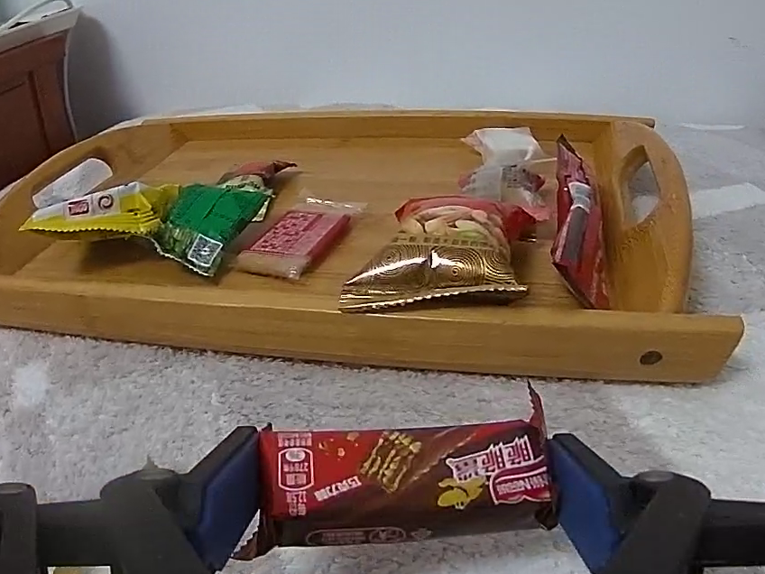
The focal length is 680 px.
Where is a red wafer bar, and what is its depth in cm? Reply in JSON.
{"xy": [471, 478], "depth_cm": 13.1}
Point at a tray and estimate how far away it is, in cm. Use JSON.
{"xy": [381, 157], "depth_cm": 42.6}
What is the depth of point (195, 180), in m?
0.416
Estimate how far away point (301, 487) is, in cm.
12.6
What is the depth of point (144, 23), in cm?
68.4
